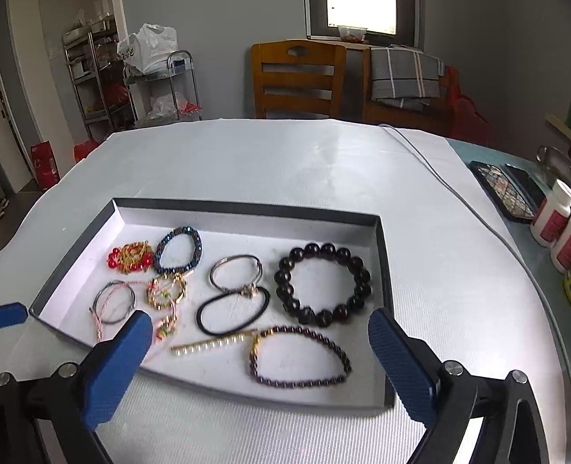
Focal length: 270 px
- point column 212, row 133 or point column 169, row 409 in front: point column 169, row 409
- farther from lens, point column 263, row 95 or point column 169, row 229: point column 263, row 95
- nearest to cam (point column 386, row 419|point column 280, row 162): point column 386, row 419
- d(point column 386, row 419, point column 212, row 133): 20.7 inches
